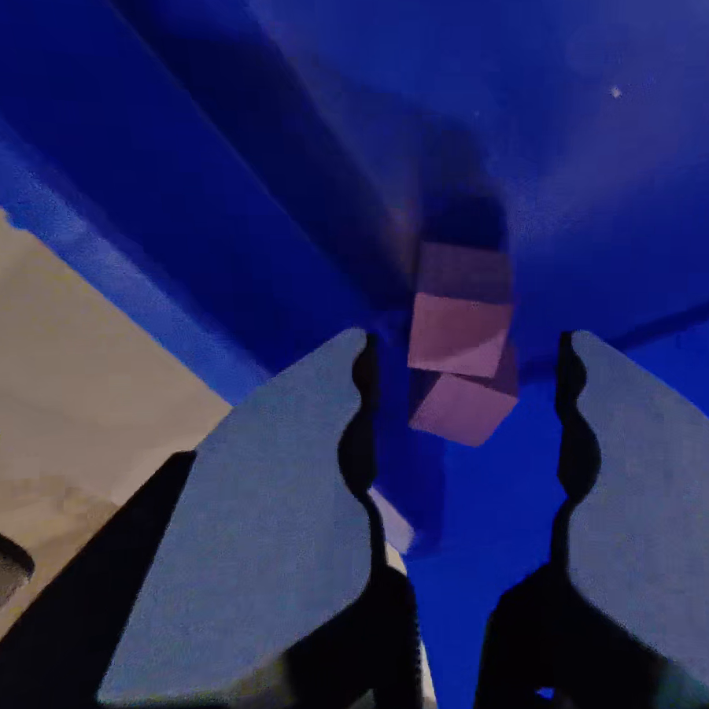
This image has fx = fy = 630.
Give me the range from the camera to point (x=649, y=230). 16.3 cm.
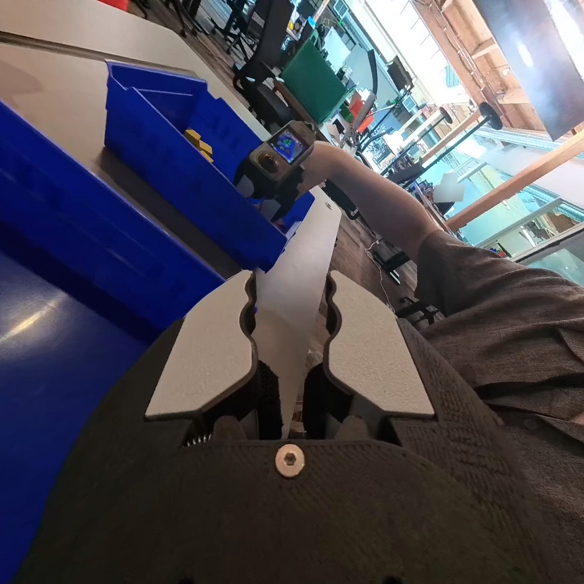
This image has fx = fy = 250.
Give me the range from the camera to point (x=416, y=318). 312.1 cm.
